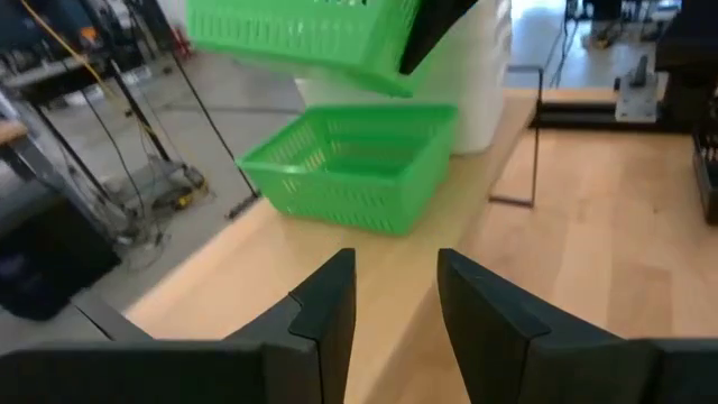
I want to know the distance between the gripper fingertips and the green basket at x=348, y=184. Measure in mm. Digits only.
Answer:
136
